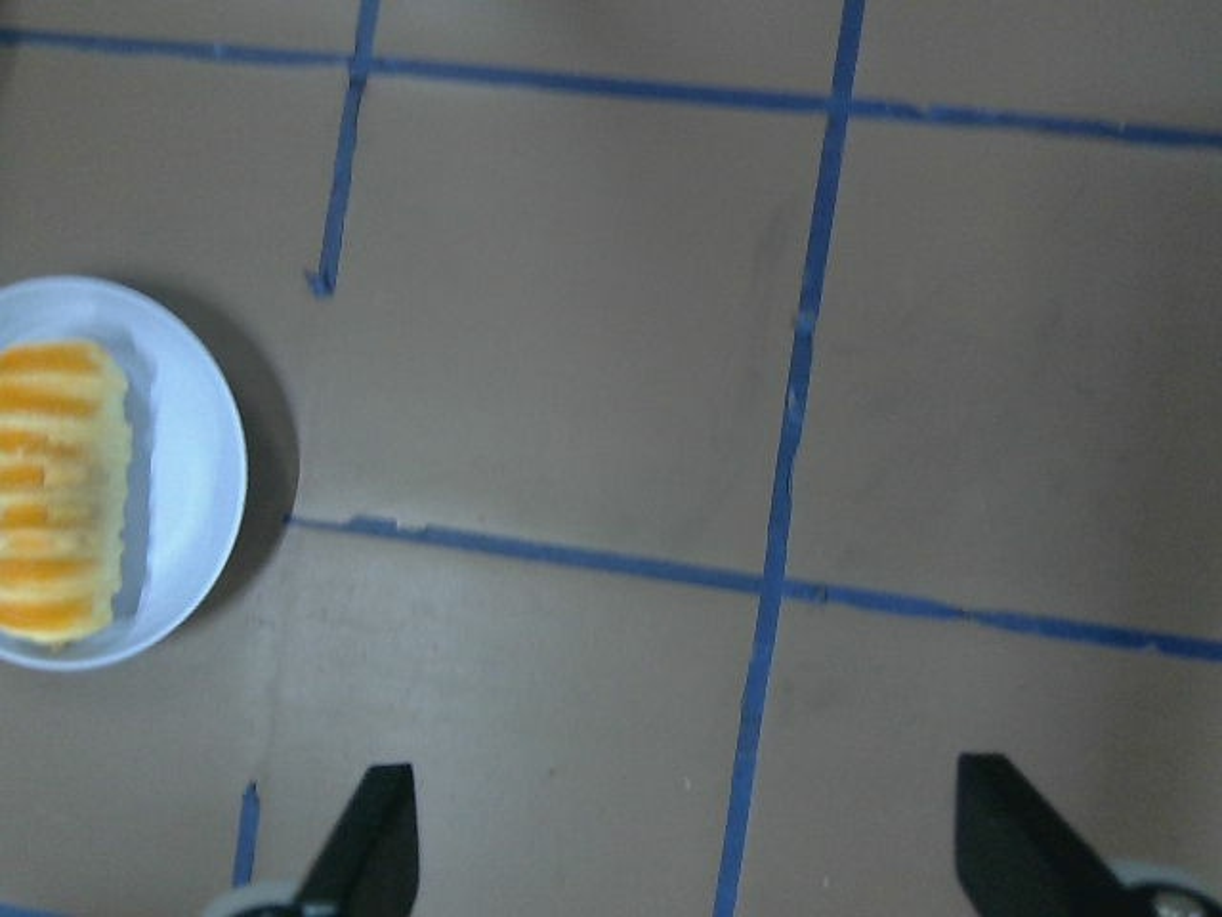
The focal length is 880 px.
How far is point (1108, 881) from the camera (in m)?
0.111
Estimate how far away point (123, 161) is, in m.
0.465
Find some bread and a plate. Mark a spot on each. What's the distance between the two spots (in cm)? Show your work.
Bread: pixel (65, 434), depth ~ 42.3 cm
Plate: pixel (188, 444), depth ~ 45.7 cm
Offset across the image ~ 4.3 cm
Depth offset = 45.7 - 42.3 = 3.4 cm
Straight-line distance = sqrt(offset across the image**2 + depth offset**2) = sqrt(4.3**2 + 3.4**2) = 5.5 cm
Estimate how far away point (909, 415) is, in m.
0.421
